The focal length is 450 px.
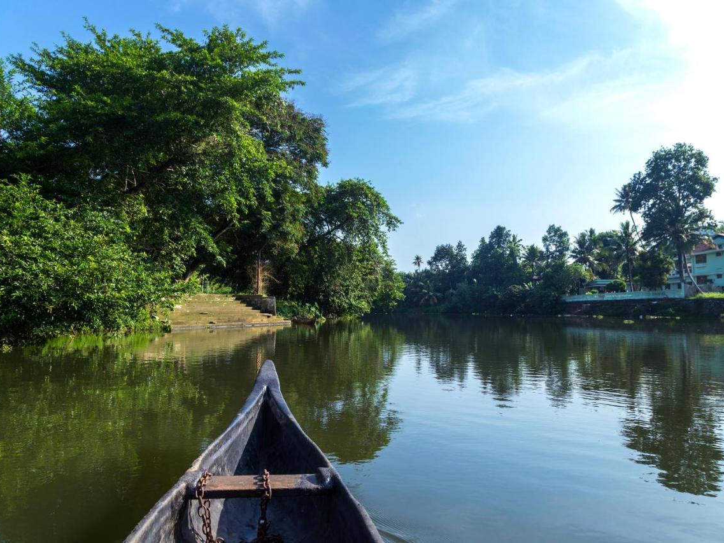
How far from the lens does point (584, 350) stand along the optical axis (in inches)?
489

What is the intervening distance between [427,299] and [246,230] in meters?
41.5

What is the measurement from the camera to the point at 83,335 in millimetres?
11449

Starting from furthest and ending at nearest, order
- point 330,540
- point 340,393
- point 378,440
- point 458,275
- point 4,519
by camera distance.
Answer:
1. point 458,275
2. point 340,393
3. point 378,440
4. point 4,519
5. point 330,540

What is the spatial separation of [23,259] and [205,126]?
595cm

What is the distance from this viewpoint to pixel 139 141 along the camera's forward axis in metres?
12.3

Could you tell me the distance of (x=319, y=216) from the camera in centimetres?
2540

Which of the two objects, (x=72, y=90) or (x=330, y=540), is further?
(x=72, y=90)

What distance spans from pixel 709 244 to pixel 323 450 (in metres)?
42.6

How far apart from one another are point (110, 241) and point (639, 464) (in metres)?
10.8

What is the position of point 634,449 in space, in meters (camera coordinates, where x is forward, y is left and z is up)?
(4.18, -2.50, -1.64)

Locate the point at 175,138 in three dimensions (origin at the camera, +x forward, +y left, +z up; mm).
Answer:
(12614, 5221, 3715)

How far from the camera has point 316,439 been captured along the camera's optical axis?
14.1 feet

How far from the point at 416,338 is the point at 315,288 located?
38.5 ft

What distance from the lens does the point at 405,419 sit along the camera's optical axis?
5.19 meters

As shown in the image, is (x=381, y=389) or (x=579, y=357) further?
(x=579, y=357)

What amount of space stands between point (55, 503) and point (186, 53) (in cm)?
1274

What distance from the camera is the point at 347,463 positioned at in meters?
3.72

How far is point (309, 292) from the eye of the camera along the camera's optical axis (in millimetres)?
27723

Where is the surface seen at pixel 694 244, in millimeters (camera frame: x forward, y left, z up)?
(34116, -24860, 2039)

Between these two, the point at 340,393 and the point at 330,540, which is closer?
the point at 330,540

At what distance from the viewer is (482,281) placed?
5509 centimetres

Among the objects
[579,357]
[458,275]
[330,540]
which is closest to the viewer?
[330,540]
